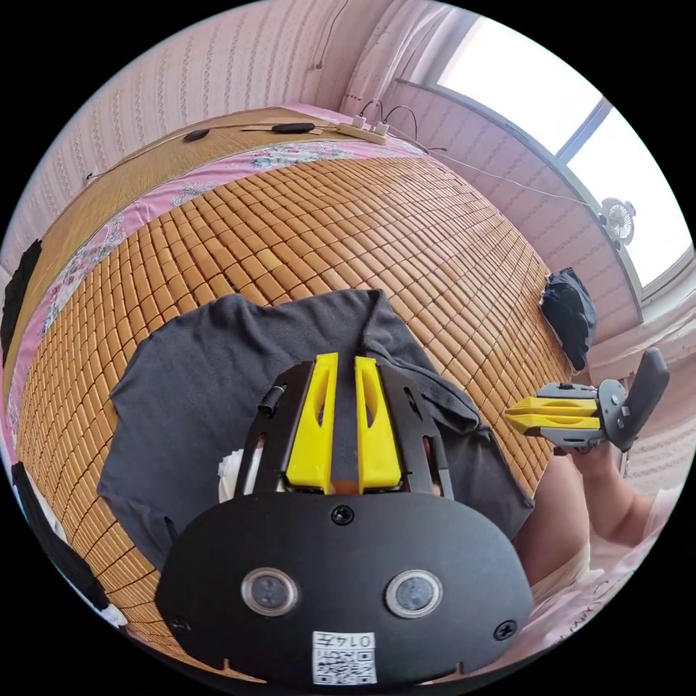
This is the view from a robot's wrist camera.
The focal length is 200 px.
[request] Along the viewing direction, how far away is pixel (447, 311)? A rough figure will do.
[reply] ~12 inches
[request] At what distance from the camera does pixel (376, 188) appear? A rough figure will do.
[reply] ~15 inches
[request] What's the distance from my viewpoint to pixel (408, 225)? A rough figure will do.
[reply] ~14 inches
